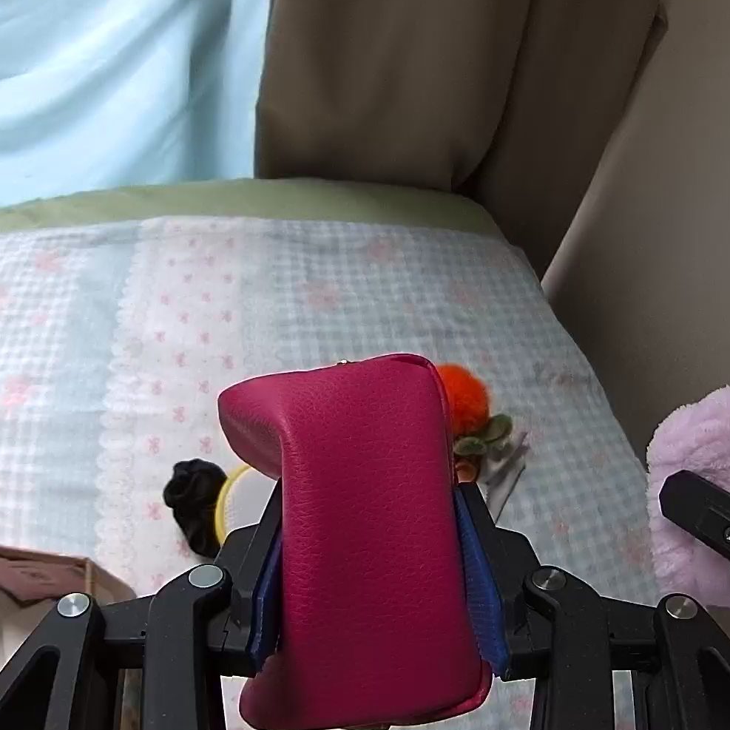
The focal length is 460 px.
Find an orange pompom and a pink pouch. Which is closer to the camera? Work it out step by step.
Orange pompom: at (467, 393), depth ≈ 39.2 cm
Pink pouch: at (376, 637), depth ≈ 8.5 cm
Compare the depths: 8.5 < 39.2
Closer to the camera: pink pouch
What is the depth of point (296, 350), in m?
0.46
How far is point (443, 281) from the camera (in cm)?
56.7
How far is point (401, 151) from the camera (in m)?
0.66
